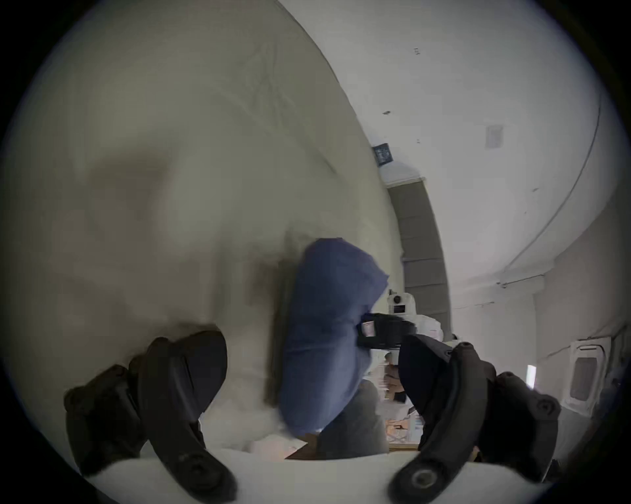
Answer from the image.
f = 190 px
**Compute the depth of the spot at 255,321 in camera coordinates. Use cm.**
11.3 cm

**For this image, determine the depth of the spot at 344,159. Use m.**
0.355 m

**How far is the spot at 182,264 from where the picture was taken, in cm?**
7.7 cm

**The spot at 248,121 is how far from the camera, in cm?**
12.7 cm

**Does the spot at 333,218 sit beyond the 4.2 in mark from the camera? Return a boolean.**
true

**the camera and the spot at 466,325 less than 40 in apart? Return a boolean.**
false

